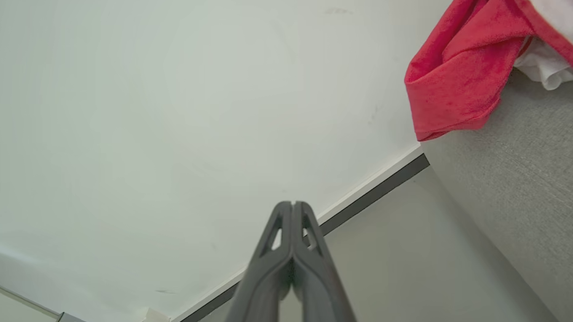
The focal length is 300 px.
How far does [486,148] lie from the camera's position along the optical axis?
27.1cm

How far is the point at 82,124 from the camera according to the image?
0.674m

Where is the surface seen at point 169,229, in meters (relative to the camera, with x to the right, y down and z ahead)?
(-0.321, 0.188, 0.819)

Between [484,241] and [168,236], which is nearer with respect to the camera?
[484,241]

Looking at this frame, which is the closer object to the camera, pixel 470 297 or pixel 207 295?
pixel 470 297

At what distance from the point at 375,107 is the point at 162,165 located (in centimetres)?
51.5

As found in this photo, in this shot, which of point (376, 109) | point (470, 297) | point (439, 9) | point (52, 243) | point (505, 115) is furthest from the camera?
point (52, 243)

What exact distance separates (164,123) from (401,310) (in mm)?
629

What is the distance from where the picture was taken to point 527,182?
0.224 m

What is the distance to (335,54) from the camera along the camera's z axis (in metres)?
0.625

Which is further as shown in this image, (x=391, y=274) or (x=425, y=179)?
(x=425, y=179)

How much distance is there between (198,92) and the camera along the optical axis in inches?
25.68

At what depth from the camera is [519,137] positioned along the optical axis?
9.32 inches

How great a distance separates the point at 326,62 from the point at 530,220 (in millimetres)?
491

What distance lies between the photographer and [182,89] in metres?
0.647

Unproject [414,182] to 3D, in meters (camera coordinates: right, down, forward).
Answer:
(0.324, 0.054, 0.746)

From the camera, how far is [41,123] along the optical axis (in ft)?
2.195

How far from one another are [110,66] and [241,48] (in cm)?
26.2

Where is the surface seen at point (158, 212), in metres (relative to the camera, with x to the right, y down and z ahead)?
(-0.336, 0.137, 0.792)

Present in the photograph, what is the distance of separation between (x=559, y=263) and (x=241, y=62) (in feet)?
1.911

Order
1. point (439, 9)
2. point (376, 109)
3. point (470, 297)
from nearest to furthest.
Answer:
point (470, 297)
point (439, 9)
point (376, 109)

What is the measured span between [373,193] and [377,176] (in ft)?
0.176

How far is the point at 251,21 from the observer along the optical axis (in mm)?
593
